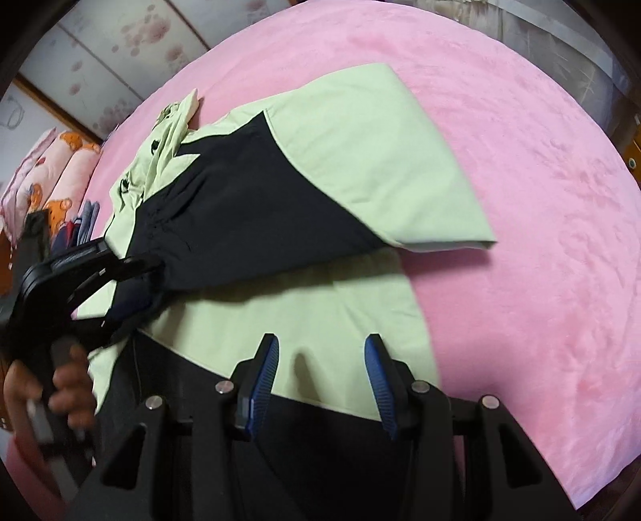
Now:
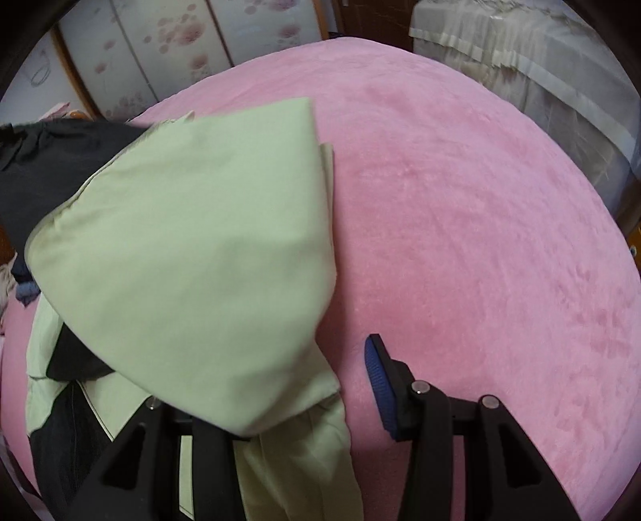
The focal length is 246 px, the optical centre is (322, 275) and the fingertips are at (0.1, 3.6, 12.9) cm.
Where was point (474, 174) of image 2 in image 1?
[451, 84]
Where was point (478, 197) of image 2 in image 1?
[456, 98]
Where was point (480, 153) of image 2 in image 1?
[455, 70]
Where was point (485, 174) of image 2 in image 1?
[460, 83]
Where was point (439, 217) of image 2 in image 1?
[427, 111]
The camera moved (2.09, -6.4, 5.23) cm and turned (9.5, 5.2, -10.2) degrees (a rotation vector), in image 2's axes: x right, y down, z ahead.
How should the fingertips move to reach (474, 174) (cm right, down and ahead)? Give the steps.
Same point in image 1: (451, 84)
Lens distortion: too large to triangulate
Depth: about 19.0 cm
Right of the camera: about 14.7 cm
Down from the camera: about -9.8 cm
Offset = (right, down, depth) - fingertips = (14.7, -9.8, 19.0) - (0.1, 3.6, 12.9) = (14.6, -13.4, 6.1) cm
Is that point where the fingertips would close? no
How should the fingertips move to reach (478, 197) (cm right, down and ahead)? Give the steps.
Same point in image 1: (456, 98)
Lens distortion: too large to triangulate
Depth: about 17.4 cm
Right of the camera: about 13.5 cm
Down from the camera: about -6.8 cm
Offset = (right, down, depth) - fingertips = (13.5, -6.8, 17.4) - (0.1, 3.6, 12.9) = (13.4, -10.4, 4.5) cm
Is that point where the fingertips would close? no
